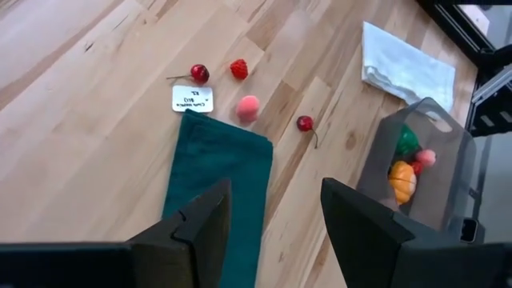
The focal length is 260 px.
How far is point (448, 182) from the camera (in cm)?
43.8
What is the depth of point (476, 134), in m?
0.79
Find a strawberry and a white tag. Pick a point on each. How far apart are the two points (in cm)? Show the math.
Strawberry: at (238, 65), depth ≈ 34.8 cm
White tag: at (193, 98), depth ≈ 33.0 cm
Difference in the image plane ≈ 7.5 cm
Depth difference = 34.8 - 33.0 = 1.8 cm
Straight-line distance = √(difference in the image plane² + depth difference²) = √(7.5² + 1.8²) = 7.7 cm
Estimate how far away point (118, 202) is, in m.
0.28
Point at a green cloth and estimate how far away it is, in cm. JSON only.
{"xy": [221, 151], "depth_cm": 32.3}
